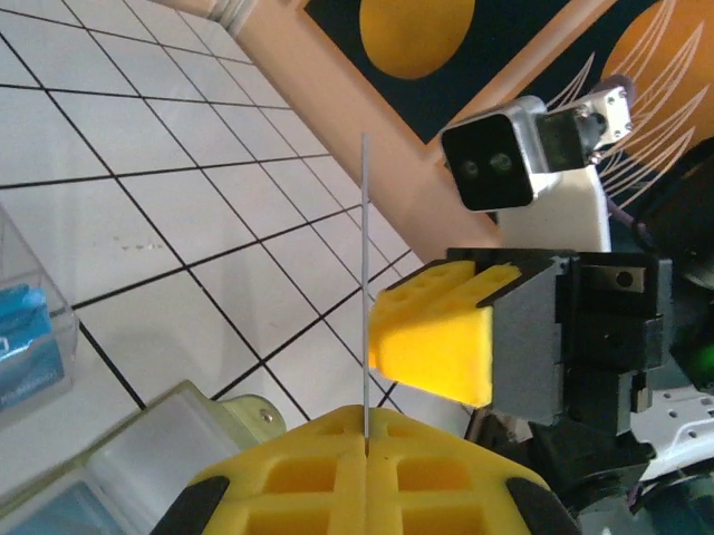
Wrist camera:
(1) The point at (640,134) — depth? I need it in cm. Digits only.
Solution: 55.7
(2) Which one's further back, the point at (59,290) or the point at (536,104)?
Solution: point at (59,290)
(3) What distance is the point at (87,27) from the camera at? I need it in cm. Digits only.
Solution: 47.0
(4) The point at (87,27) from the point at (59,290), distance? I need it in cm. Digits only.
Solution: 35.0
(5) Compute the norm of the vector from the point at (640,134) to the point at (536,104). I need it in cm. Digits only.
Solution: 49.4
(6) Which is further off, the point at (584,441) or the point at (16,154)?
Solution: point at (584,441)
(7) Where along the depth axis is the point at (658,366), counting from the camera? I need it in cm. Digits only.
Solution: 15.7
